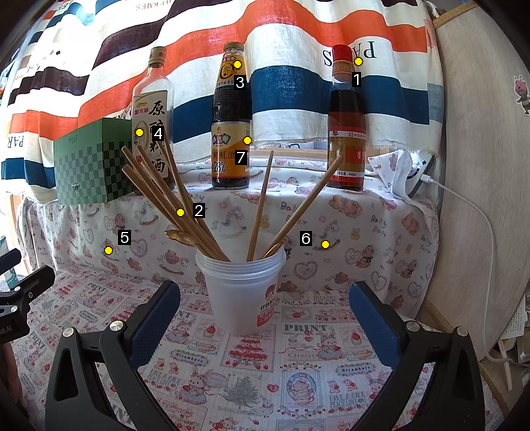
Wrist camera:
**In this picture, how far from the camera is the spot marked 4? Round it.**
24 cm

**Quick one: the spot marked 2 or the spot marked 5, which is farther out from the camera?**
the spot marked 5

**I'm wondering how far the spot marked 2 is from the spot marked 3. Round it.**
24 cm

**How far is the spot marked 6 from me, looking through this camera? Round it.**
28 cm

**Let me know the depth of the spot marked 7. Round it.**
28 cm

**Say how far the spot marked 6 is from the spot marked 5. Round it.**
37 cm

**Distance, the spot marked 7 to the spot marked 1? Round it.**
24 cm

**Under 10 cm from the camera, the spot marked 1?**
no

